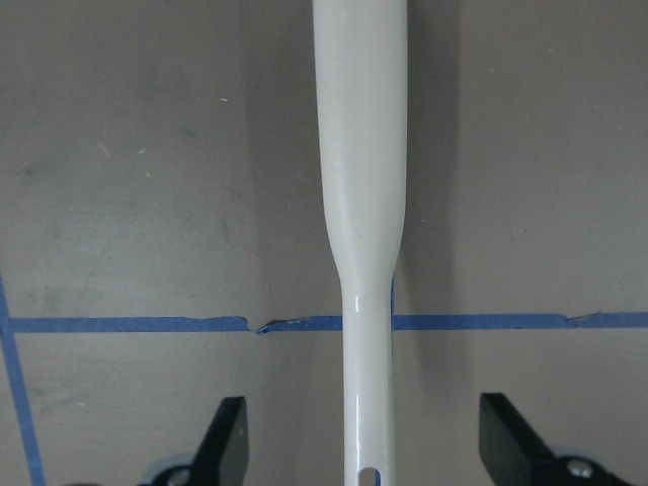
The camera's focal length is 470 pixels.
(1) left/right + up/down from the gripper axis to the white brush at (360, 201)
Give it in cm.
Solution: 0.3 cm right, then 7.1 cm up.
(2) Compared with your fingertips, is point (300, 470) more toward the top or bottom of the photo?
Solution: Bottom.
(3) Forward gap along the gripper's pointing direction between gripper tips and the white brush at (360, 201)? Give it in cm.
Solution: About 5.5 cm.
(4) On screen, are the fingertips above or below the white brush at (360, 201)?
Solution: Below.
